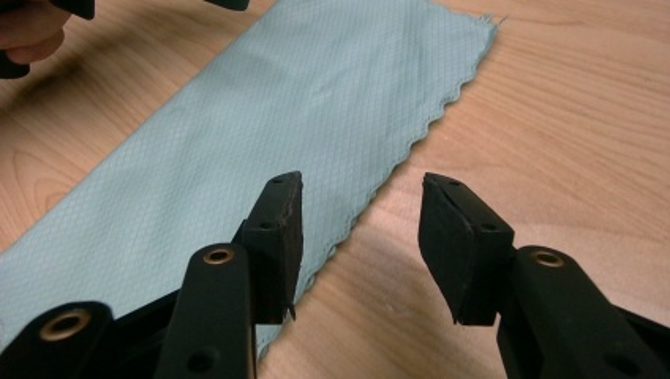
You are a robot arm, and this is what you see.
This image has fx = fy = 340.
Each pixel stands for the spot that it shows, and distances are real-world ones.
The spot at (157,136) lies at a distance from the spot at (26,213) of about 7.2cm.
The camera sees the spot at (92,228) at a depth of 15.3cm.
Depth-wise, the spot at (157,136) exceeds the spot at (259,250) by 10.1cm.
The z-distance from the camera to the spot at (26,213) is 16.5cm.
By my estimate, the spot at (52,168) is 17.7cm from the camera.
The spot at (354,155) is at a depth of 15.0cm.
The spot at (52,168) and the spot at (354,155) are 15.7cm apart.
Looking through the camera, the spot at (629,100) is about 14.3cm away.
